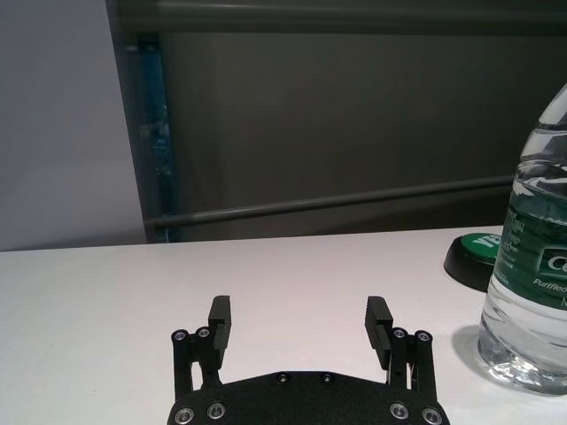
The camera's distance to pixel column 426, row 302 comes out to 33 cm.
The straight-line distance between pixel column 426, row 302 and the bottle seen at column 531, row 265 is 13 cm.
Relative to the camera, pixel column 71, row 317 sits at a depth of 33 cm.
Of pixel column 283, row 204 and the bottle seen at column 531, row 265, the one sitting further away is pixel column 283, row 204.
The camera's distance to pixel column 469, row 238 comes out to 38 cm.
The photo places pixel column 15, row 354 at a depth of 29 cm.
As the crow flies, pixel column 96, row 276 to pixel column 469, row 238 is 43 cm.
